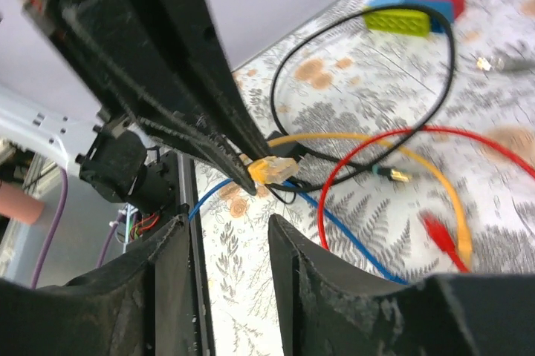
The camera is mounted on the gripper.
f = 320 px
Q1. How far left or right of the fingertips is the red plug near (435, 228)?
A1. Right 0.177 m

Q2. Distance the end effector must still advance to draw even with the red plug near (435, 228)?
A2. 0.063 m

